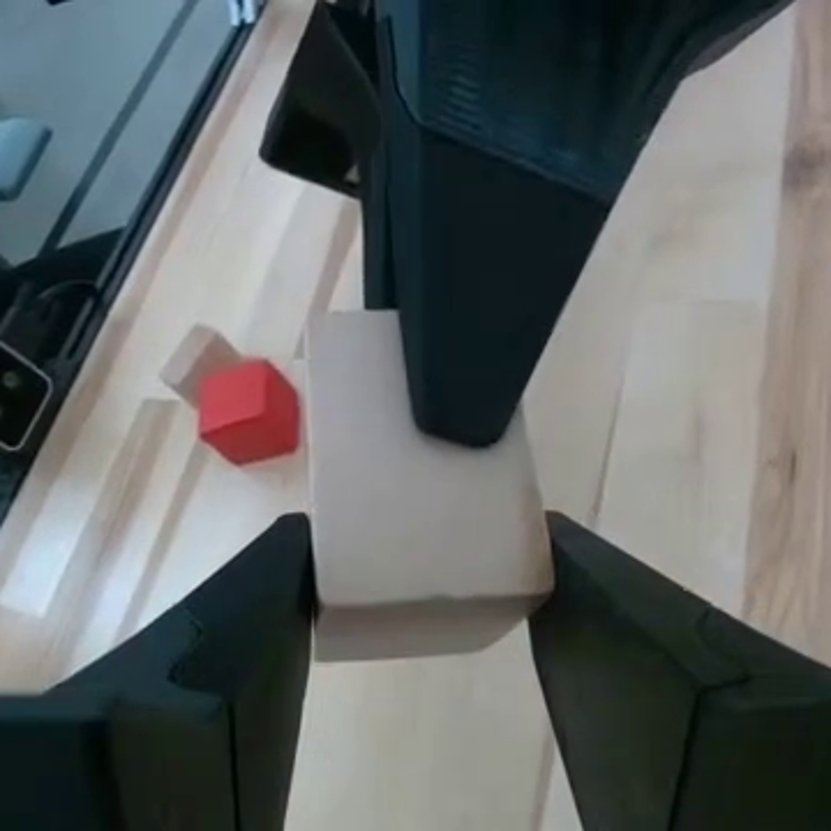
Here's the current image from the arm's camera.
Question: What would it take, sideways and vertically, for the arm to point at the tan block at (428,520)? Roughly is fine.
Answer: right: 0 cm, up: 1 cm

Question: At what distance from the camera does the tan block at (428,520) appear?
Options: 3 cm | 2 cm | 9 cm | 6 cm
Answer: 9 cm

